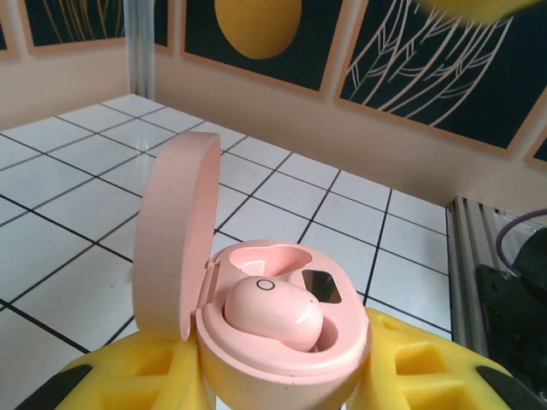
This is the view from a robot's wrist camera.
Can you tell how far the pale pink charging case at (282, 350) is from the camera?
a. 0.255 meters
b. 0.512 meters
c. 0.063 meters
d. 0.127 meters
c. 0.063 meters
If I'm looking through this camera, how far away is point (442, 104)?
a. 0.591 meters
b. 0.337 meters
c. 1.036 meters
a. 0.591 meters
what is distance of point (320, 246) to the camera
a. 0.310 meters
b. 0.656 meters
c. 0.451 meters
c. 0.451 meters
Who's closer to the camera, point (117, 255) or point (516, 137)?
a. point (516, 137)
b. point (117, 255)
b. point (117, 255)
